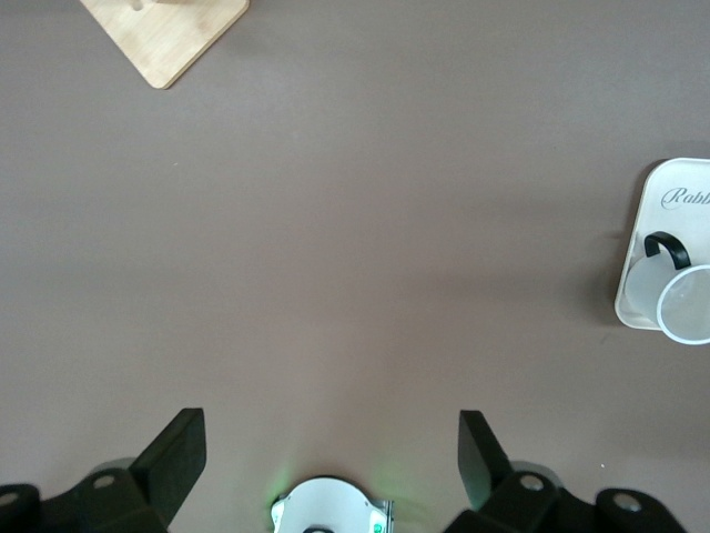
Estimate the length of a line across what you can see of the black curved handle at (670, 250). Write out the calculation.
True size: about 5.5 cm
Opposite edges: (644, 238), (689, 259)
Size in the image = sqrt((689 - 644)^2 + (259 - 238)^2) = 50 px
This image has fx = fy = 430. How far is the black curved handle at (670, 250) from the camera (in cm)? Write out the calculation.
Distance = focal length * true size / size in the image = 430 * 5.5 / 50 = 47.3 cm
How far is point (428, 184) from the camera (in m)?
0.549
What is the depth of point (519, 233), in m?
0.558
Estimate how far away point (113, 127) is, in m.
0.558
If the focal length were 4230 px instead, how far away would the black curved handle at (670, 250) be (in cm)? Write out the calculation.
Distance = focal length * true size / size in the image = 4230 * 5.5 / 50 = 465.3 cm
